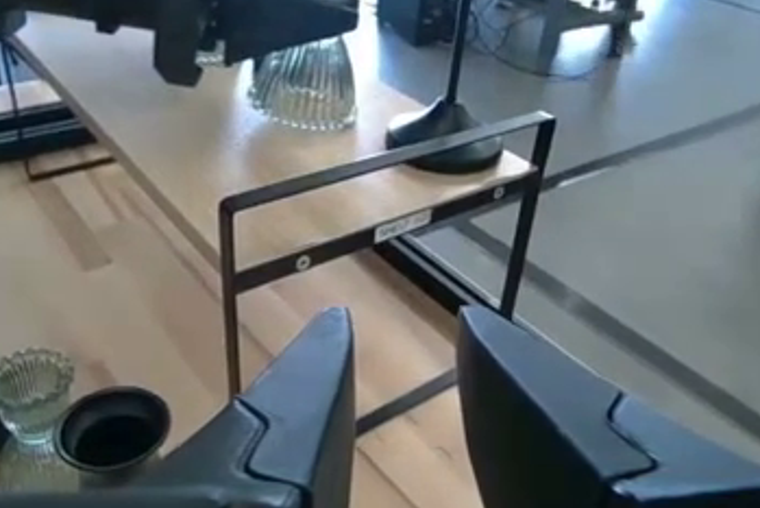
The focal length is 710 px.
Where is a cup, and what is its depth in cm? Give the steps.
Position in the image: (116, 424)
Edge pixels: (55, 438), (164, 438)
Span in the image = 164 − 55 = 109 px
True span ≈ 3.1 cm
Distance = focal length × true span ÷ span in the image = 710 × 3.1 ÷ 109 = 20.2 cm
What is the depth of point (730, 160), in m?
2.768
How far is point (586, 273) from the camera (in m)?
2.066
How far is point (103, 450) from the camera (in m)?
0.211
